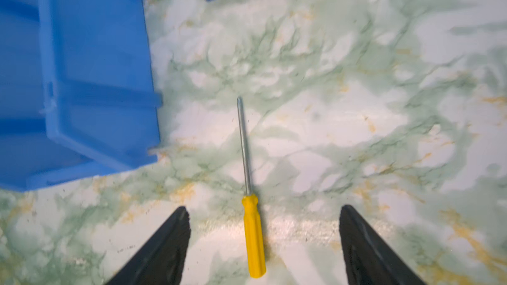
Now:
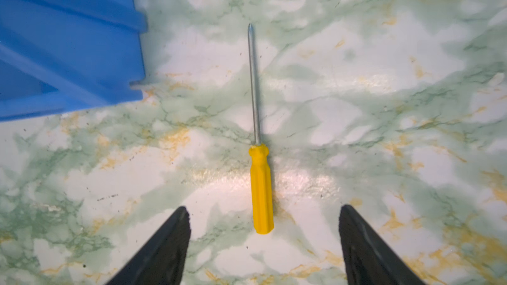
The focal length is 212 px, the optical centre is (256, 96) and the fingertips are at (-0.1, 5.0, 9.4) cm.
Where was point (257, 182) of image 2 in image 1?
[249, 228]
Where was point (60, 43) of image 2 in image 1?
[102, 129]
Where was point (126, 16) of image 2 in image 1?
[148, 99]
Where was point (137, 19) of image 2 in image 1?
[156, 99]
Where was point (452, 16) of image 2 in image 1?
[390, 82]
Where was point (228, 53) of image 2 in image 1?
[223, 120]
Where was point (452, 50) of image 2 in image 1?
[395, 108]
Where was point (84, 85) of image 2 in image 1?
[115, 157]
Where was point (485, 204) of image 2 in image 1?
[449, 242]
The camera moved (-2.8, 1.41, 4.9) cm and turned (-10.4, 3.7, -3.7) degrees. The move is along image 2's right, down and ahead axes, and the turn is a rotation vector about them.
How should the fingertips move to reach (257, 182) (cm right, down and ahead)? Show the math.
Match in image 1: (249, 228)
Lens distortion: small
With the camera's turn undone = (249, 228) rotated by (10.4, -3.7, 3.7) degrees = (230, 179)
Parallax in x = 230 - 257 = -27 px
Pixels from centre = 230 - 256 = -26 px
Depth = (focal length * move right - pixels from centre * move ahead) / parallax = (212 * (-2.8) - (-26) * 4.9) / (-27) = (-593.6 - (-127.4)) / (-27) = -466.2 / (-27) = 17.3 cm
Right of the camera: about 0.0 cm
Down from the camera: about 6.6 cm
Offset = (right, down, depth) - fingertips = (0.0, 6.6, 17.3) - (-0.1, 5.0, 9.4) = (0.1, 1.6, 7.9) cm
Would closing now pinch that exact spot? no
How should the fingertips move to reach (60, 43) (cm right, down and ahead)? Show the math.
Match in image 1: (102, 129)
Lens distortion: small, but non-square pixels can throw off triangulation
Estimated depth: about 12.4 cm
Right of the camera: about -11.6 cm
Down from the camera: about -3.0 cm
Offset = (right, down, depth) - fingertips = (-11.6, -3.0, 12.4) - (-0.1, 5.0, 9.4) = (-11.5, -8.0, 3.0) cm
Would closing now pinch that exact spot? no
